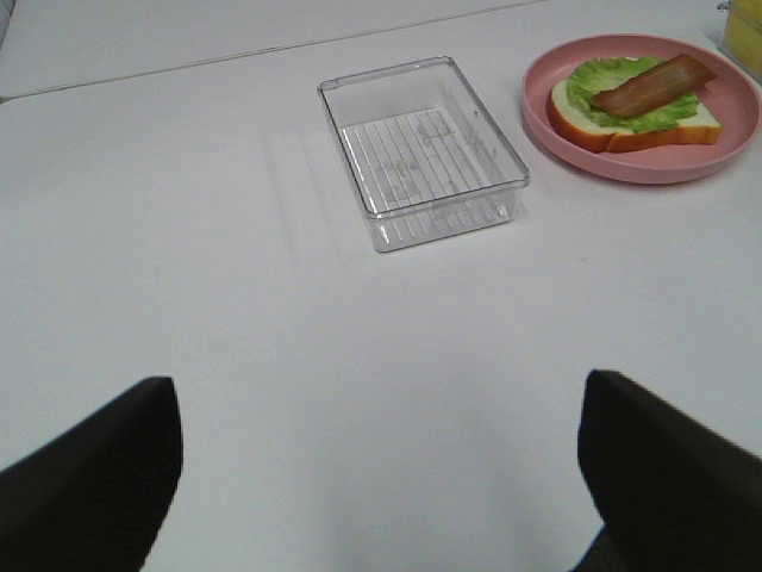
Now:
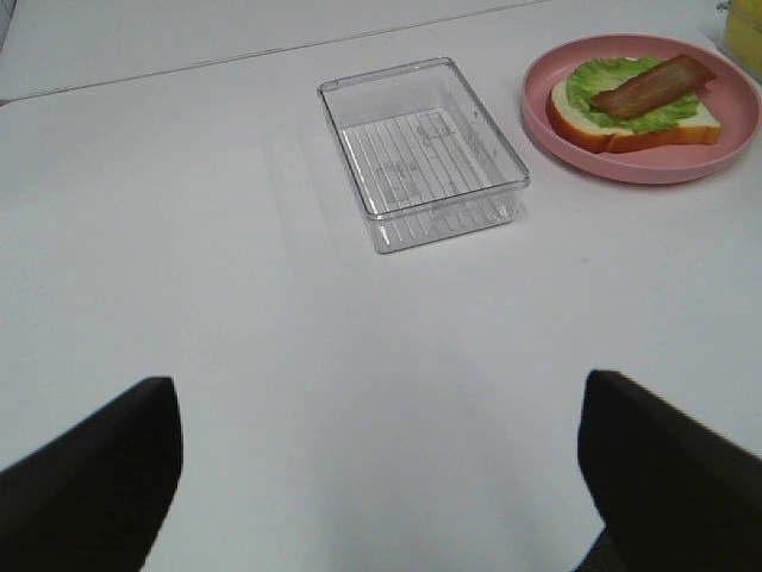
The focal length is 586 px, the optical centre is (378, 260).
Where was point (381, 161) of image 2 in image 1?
[381, 160]
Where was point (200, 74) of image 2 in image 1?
[199, 72]
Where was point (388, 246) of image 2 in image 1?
[388, 245]
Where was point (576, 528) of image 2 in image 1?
[576, 527]
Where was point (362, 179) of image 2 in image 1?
[362, 178]
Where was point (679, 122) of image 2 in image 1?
[679, 121]
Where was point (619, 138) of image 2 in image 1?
[619, 138]
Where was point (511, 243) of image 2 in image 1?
[511, 243]
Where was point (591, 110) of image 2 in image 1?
[591, 109]
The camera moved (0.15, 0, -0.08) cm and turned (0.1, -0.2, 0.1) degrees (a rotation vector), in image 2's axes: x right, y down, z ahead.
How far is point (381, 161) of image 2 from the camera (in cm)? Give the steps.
Match in image 1: (381, 160)
Lens distortion: small
Without the rotation = (381, 160) rotated by (-0.1, 0.2, -0.1) degrees = (383, 161)
Disparity in x = 383 − 381 = 2 px, too small to triangulate
Depth by eye ≈ 54.8 cm
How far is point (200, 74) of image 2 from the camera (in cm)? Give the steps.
Match in image 1: (199, 72)
Lens distortion: small
Without the rotation = (199, 72) rotated by (-0.1, 0.2, -0.1) degrees = (201, 74)
Disparity in x = 201 − 200 = 1 px, too small to triangulate
Depth by eye ≈ 65.9 cm
